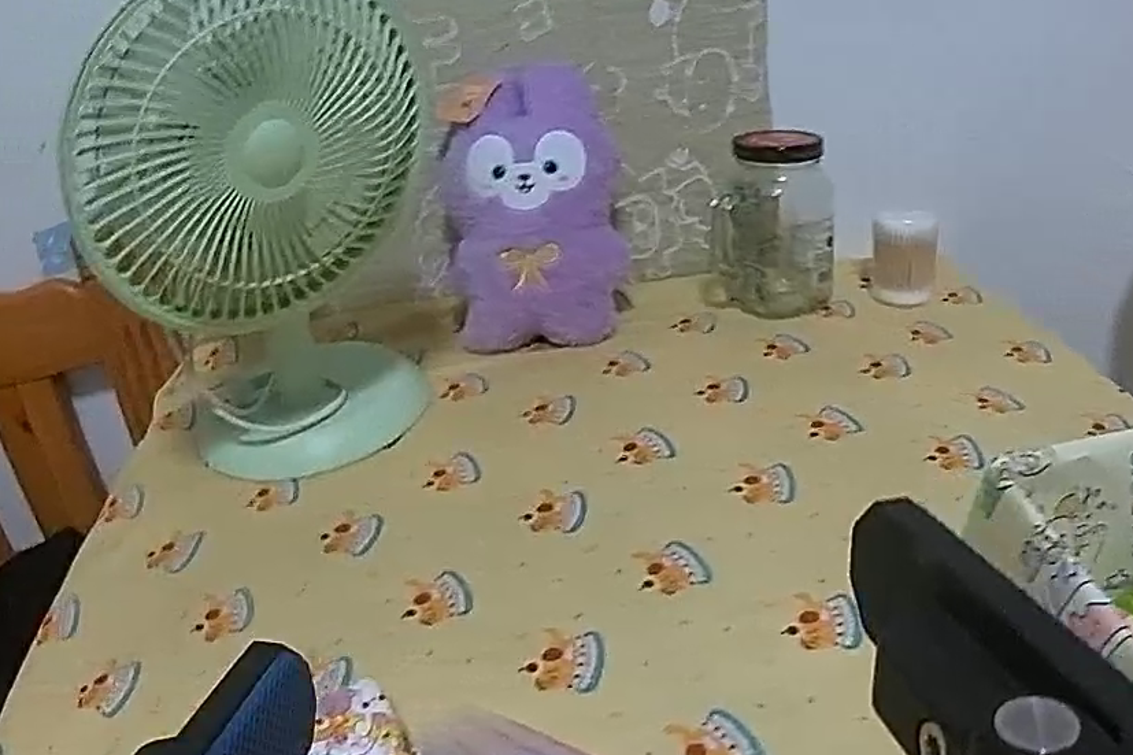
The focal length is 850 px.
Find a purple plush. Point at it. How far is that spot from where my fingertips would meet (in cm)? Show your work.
Where the fingertips would meet: pixel (658, 629), depth: about 13.1 cm
Purple plush: pixel (539, 259), depth: about 61.1 cm
Forward = object depth - fingertip depth = 61.1 - 13.1 = 48.0 cm
Right of the fingertips: about -8.8 cm
Down from the fingertips: about -14.5 cm
Straight-line distance = sqrt(forward^2 + right^2 + down^2) = sqrt(48.0^2 + (-8.8)^2 + (-14.5)^2) = 50.9 cm
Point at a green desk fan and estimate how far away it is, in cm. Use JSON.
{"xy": [241, 122], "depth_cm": 36.4}
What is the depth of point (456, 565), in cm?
42.2
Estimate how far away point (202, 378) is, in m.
0.641
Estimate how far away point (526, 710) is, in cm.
33.4
